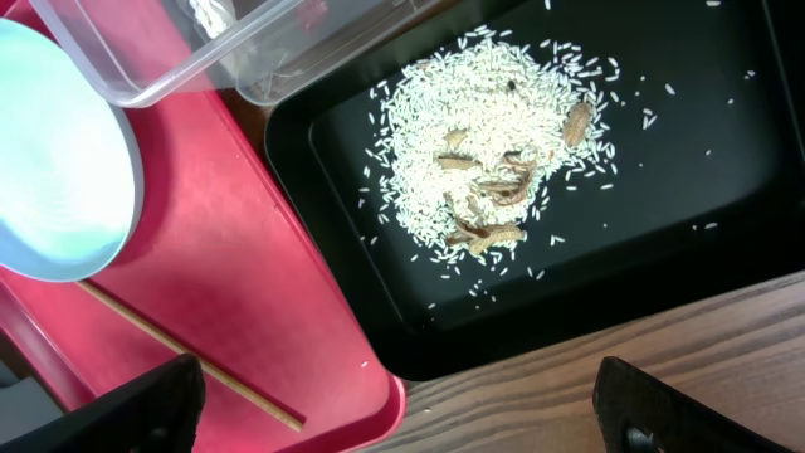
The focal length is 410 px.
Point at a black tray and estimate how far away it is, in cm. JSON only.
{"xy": [633, 268], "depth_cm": 24.6}
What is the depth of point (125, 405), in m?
0.068
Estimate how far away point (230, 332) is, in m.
0.318
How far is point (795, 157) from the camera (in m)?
0.214
